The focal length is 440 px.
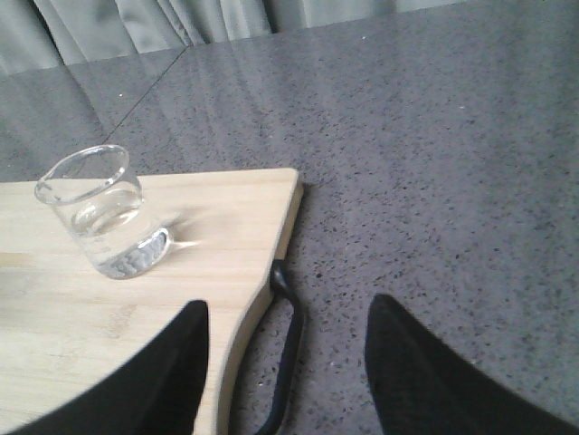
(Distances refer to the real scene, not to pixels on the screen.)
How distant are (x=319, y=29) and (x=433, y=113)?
0.874 feet

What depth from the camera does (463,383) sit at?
0.075 metres

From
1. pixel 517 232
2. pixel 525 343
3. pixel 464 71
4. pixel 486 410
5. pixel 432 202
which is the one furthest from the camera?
pixel 464 71

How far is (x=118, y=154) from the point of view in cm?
23.3

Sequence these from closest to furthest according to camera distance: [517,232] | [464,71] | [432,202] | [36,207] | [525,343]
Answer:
[525,343] → [517,232] → [432,202] → [36,207] → [464,71]

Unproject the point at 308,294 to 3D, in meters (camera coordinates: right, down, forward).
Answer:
(0.009, 0.045, 0.234)

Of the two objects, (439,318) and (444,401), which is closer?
(444,401)

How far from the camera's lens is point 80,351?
8.42 inches

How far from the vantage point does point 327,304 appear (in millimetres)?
226

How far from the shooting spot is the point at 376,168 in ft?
1.007

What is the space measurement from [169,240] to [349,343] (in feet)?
0.396

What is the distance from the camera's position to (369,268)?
0.782ft

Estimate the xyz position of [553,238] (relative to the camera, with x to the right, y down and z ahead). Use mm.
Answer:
(133, 16, 228)

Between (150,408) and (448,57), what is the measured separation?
42.0 centimetres

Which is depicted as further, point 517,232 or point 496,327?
point 517,232

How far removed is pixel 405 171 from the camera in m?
0.297

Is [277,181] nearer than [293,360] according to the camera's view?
No

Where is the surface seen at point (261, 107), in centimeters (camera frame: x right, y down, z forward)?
(-3.0, -9.5, 42.0)

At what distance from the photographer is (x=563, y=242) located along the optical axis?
0.738ft

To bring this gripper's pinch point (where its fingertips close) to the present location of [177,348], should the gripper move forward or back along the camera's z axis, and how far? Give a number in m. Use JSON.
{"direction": "back", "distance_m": 0.030}

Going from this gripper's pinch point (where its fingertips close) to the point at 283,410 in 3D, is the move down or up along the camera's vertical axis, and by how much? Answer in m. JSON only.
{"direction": "down", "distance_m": 0.050}

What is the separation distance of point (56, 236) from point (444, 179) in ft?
0.835

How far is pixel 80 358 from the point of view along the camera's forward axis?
0.210 m

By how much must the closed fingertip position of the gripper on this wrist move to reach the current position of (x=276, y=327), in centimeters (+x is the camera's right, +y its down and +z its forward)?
(-0.9, 2.8, 10.4)

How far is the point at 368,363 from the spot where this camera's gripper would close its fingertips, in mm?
22

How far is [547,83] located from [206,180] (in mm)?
269

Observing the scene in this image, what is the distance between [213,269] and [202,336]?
5.34 inches
